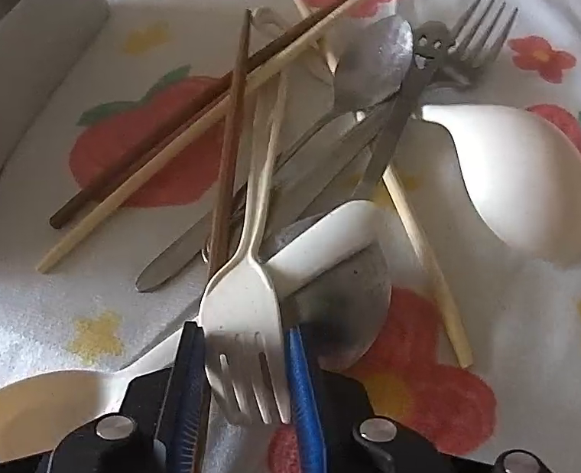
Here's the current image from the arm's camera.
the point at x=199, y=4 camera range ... 24.6 cm.
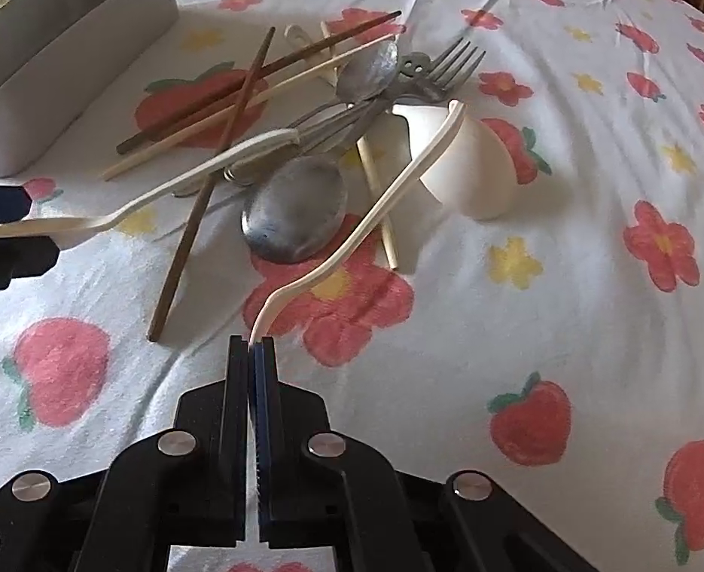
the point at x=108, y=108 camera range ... 24.0 cm.
